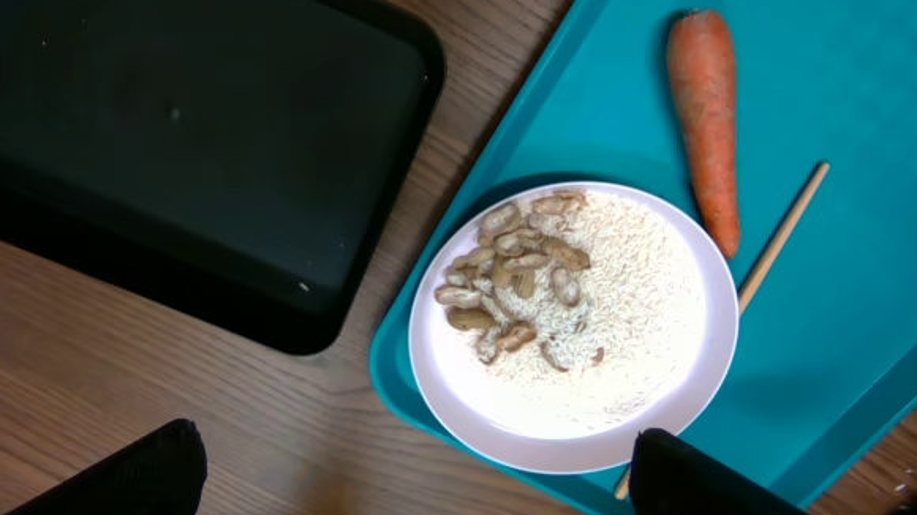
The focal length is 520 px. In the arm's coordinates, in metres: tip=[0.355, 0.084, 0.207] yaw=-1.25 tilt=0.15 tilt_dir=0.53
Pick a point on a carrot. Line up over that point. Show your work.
Carrot: pixel (699, 49)
Where the gripper would land: (428, 213)
Offset right in the picture ≈ 0.125 m
Offset up in the picture ≈ 0.087 m
Picture right, in the arm's axes = (cos(yaw), sin(yaw)) = (cos(-1.25), sin(-1.25)) = (0.315, -0.949)
Picture up, in the arm's axes = (-sin(yaw), cos(yaw)) = (0.949, 0.315)
Move = offset right × picture right + offset up × picture up = 0.125 × (0.315, -0.949) + 0.087 × (0.949, 0.315) = (0.122, -0.091) m
Goal = tip + move = (0.355, 0.084) + (0.122, -0.091) = (0.477, -0.007) m
Distance to move = √(0.122² + (-0.091)²) = 0.152 m
Lined up before moving (within 0.02 m)? 0.152 ≥ 0.02, so no
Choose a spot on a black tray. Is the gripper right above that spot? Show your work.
Black tray: pixel (173, 139)
Where the gripper would land: (428, 213)
Offset right in the picture ≈ -0.144 m
Offset up in the picture ≈ 0.040 m
Picture right, in the arm's axes = (cos(yaw), sin(yaw)) = (cos(-1.25), sin(-1.25)) = (0.315, -0.949)
Picture up, in the arm's axes = (-sin(yaw), cos(yaw)) = (0.949, 0.315)
Move = offset right × picture right + offset up × picture up = -0.144 × (0.315, -0.949) + 0.040 × (0.949, 0.315) = (-0.007, 0.149) m
Goal = tip + move = (0.355, 0.084) + (-0.007, 0.149) = (0.348, 0.233) m
Distance to move = √((-0.007)² + 0.149²) = 0.149 m
Lined up (within 0.02 m)? 0.149 ≥ 0.02, so no
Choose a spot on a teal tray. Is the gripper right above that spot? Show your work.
Teal tray: pixel (822, 384)
Where the gripper would land: (428, 213)
Offset right in the picture ≈ 0.249 m
Offset up in the picture ≈ -0.103 m
Picture right, in the arm's axes = (cos(yaw), sin(yaw)) = (cos(-1.25), sin(-1.25)) = (0.315, -0.949)
Picture up, in the arm's axes = (-sin(yaw), cos(yaw)) = (0.949, 0.315)
Move = offset right × picture right + offset up × picture up = 0.249 × (0.315, -0.949) + (-0.103) × (0.949, 0.315) = (-0.019, -0.269) m
Goal = tip + move = (0.355, 0.084) + (-0.019, -0.269) = (0.336, -0.185) m
Distance to move = √((-0.019)² + (-0.269)²) = 0.270 m
Lined up (within 0.02 m)? 0.270 ≥ 0.02, so no
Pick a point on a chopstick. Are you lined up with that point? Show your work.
Chopstick: pixel (773, 248)
Where the gripper would land: (428, 213)
Offset right in the picture ≈ 0.196 m
Offset up in the picture ≈ -0.015 m
Picture right, in the arm's axes = (cos(yaw), sin(yaw)) = (cos(-1.25), sin(-1.25)) = (0.315, -0.949)
Picture up, in the arm's axes = (-sin(yaw), cos(yaw)) = (0.949, 0.315)
Move = offset right × picture right + offset up × picture up = 0.196 × (0.315, -0.949) + (-0.015) × (0.949, 0.315) = (0.048, -0.191) m
Goal = tip + move = (0.355, 0.084) + (0.048, -0.191) = (0.403, -0.107) m
Distance to move = √(0.048² + (-0.191)²) = 0.197 m
Lined up (within 0.02 m)? 0.197 ≥ 0.02, so no
